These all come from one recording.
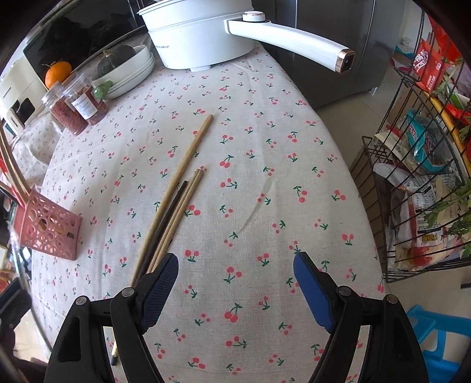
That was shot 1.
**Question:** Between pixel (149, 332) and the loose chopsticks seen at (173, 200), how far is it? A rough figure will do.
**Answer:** Roughly 0.14 meters.

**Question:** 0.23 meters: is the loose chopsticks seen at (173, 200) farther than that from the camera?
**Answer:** No.

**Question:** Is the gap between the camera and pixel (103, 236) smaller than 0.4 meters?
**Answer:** Yes.

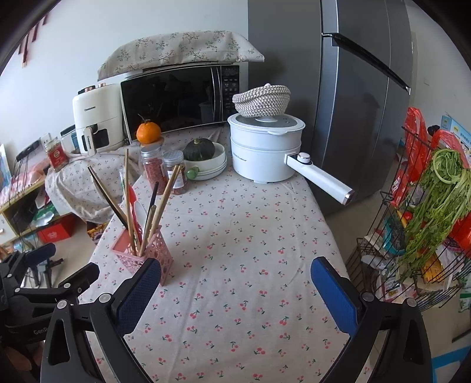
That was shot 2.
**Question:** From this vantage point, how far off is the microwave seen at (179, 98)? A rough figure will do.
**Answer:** Roughly 0.55 meters.

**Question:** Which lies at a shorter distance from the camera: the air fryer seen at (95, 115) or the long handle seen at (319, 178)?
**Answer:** The long handle.

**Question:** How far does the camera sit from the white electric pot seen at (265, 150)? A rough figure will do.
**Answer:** Roughly 0.47 meters.

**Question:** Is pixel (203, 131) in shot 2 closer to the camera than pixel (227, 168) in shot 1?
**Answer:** No.

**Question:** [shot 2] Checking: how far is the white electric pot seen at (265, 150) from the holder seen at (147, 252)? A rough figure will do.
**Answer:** Roughly 0.37 meters.

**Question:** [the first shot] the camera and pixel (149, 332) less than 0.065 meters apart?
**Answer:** No.

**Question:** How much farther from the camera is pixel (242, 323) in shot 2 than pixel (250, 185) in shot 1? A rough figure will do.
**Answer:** 0.07 meters.

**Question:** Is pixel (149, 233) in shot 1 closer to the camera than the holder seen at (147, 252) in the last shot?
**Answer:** Yes.

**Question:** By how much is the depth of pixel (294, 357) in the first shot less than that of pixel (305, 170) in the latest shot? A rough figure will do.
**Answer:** 0.32 meters.

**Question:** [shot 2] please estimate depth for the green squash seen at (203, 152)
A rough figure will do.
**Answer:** Roughly 0.53 meters.

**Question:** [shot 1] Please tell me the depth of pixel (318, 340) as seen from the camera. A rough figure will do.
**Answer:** Roughly 0.12 meters.

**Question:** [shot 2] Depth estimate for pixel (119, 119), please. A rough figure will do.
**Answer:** Roughly 0.57 meters.

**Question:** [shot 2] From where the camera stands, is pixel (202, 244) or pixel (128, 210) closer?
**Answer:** Pixel (128, 210).

